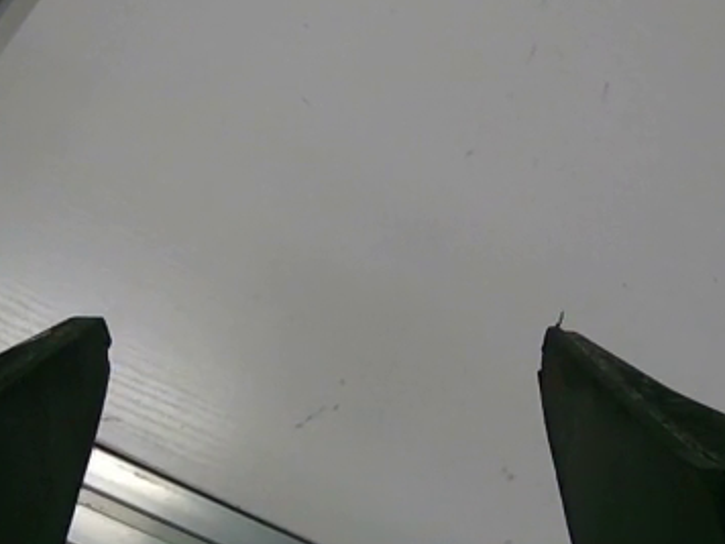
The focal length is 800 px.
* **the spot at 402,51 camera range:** 55.3 centimetres
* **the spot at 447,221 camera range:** 52.9 centimetres
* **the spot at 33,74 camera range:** 47.1 centimetres
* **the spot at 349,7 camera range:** 55.0 centimetres
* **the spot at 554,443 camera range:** 13.9 centimetres
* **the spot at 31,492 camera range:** 11.5 centimetres
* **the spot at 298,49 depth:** 52.9 centimetres
